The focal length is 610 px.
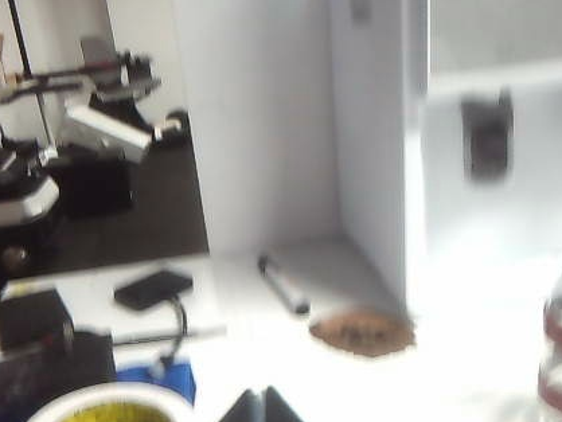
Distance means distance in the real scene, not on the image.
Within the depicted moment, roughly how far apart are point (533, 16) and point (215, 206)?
1.404ft

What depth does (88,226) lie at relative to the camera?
11.731 ft

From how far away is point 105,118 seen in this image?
18.476 feet

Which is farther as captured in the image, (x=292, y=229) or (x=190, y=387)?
(x=292, y=229)

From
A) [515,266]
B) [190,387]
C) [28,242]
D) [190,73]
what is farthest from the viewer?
[28,242]

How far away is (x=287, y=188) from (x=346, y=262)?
12.8cm

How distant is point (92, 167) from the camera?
3758 millimetres

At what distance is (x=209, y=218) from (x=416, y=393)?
0.388 meters

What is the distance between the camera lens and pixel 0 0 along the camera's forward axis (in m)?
4.315

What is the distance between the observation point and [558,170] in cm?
55.8

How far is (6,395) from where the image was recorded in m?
0.433

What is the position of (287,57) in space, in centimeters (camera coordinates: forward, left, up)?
(72.4, -0.7, 17.8)

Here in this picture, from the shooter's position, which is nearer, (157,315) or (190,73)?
(157,315)

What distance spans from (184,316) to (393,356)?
0.218m

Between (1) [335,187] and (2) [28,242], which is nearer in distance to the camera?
(1) [335,187]

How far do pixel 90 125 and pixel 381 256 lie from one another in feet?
16.125

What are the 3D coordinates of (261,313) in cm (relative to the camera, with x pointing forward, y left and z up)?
(61.7, 2.0, -10.5)

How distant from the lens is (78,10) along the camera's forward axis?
5.231 meters

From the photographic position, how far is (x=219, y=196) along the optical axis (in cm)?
77.0

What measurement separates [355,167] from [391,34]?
0.203 meters

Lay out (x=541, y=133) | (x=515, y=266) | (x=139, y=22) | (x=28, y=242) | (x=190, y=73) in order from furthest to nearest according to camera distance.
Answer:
(x=139, y=22)
(x=28, y=242)
(x=190, y=73)
(x=515, y=266)
(x=541, y=133)

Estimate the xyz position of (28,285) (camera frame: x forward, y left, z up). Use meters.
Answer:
(0.753, 0.317, -0.094)

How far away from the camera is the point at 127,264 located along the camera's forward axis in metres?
2.964
